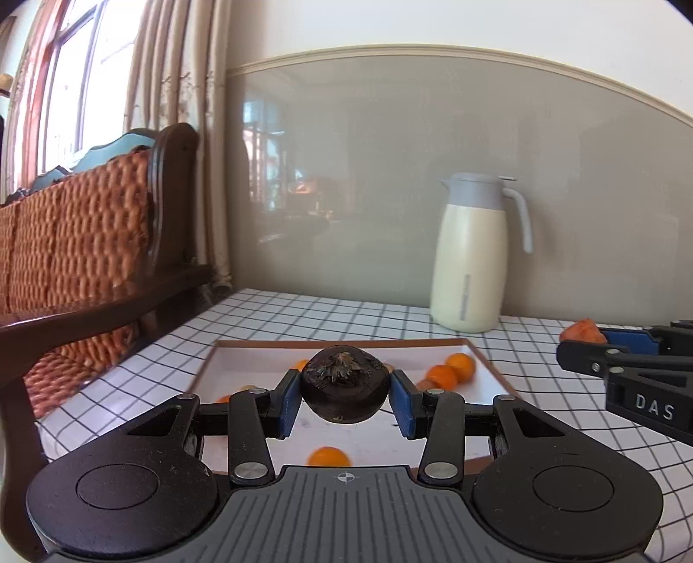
> depth from camera for the surface at 212,61
Use m.
0.571
> How far does the dark purple mangosteen seen at 344,392 lie from the point of view of this shot? Use m.
0.132
> Report the depth value at the white tray seen at 243,368. Use m.
0.399
> Let me know whether the checked tablecloth seen at 303,312 is farther from the camera than 0.8m. Return a boolean.
false
> Figure out whether the fruit seen at 583,332 or the surface at 623,356 is nearer the camera.
surface at 623,356
> Which is nearest the camera out of the surface at 213,45 and the surface at 179,421?
surface at 179,421
> Check: the surface at 167,442 nearer than 0.1m to camera? Return a boolean.
true
> Can you tell how far the surface at 259,135 is from the camera? Use m.
0.671
